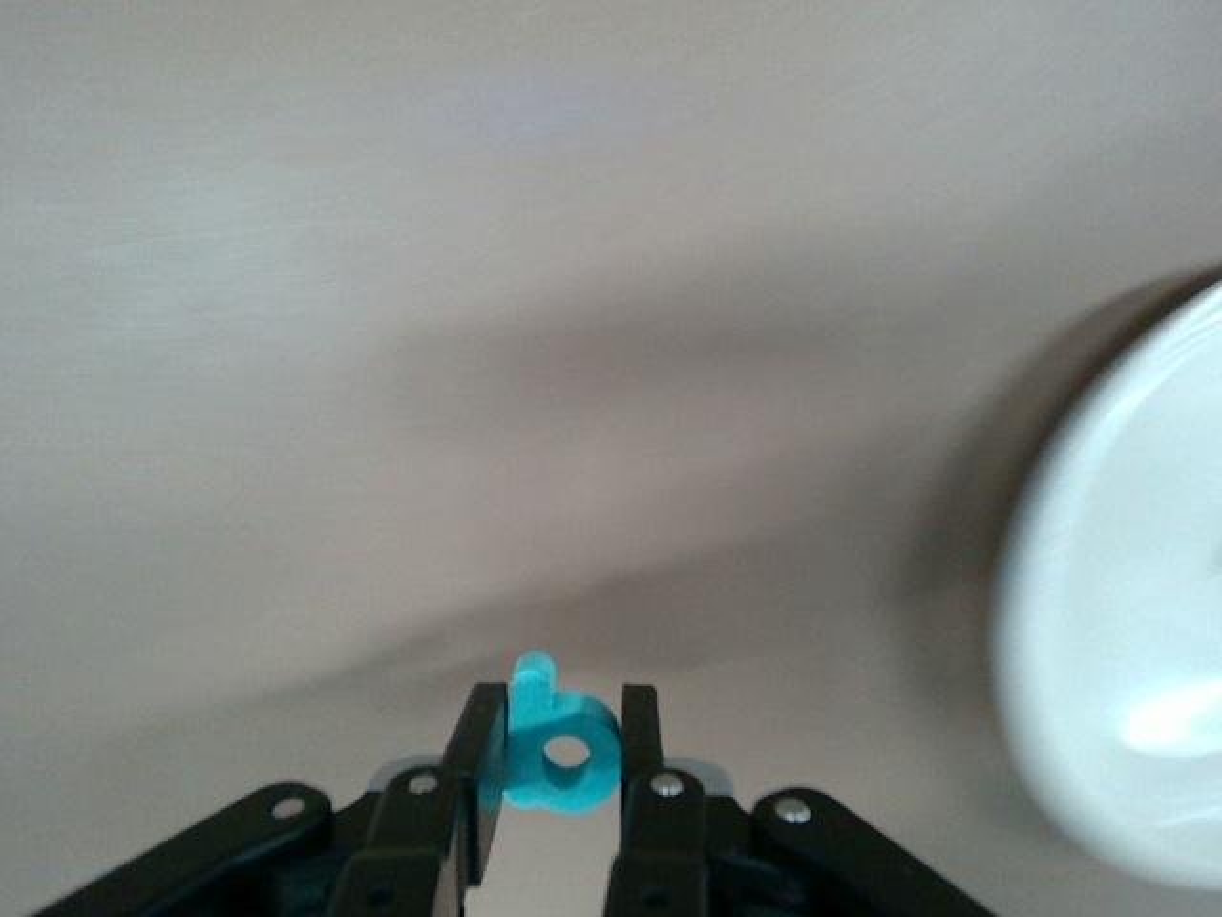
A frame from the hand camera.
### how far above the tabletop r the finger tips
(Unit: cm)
5.0

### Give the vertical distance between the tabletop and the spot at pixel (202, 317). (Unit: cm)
0.0

